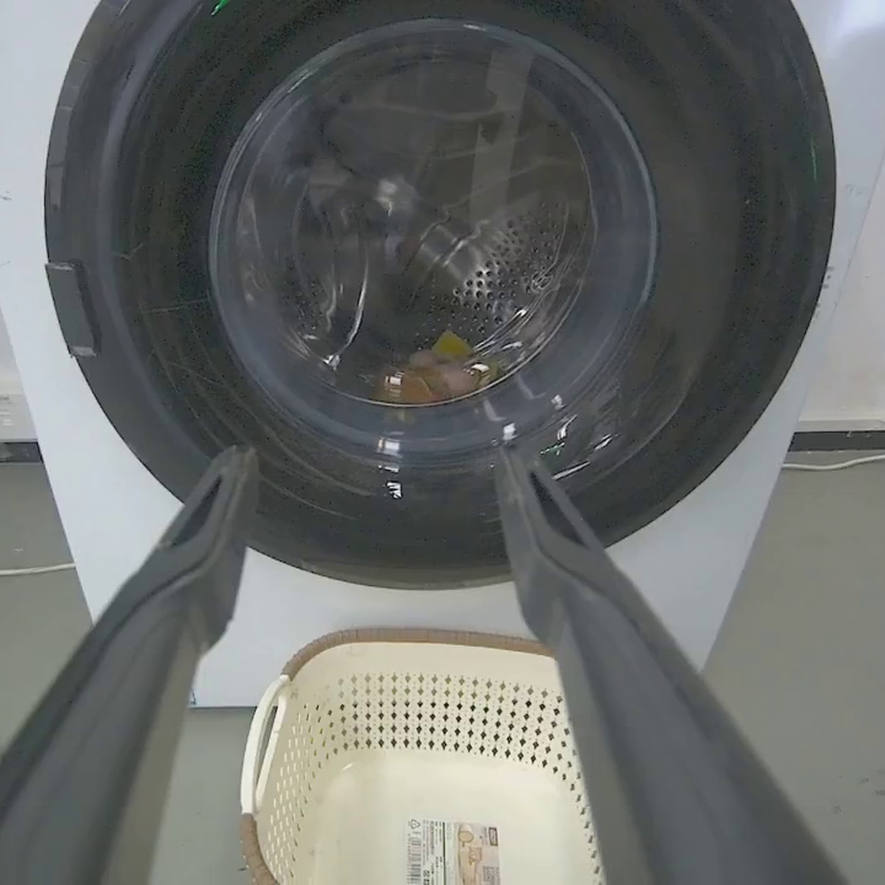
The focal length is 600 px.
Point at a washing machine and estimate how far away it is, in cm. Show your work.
Position in the image: (401, 235)
Edge pixels: (15, 352), (820, 352)
Size in pixels = 820 - 15 = 805 px
Physical size ~ 59.6 cm
Distance = focal length * physical size / size in pixels = 600 * 59.6 / 805 = 44.4 cm
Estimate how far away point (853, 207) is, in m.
0.393
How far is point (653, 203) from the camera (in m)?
0.381
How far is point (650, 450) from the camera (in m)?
0.432
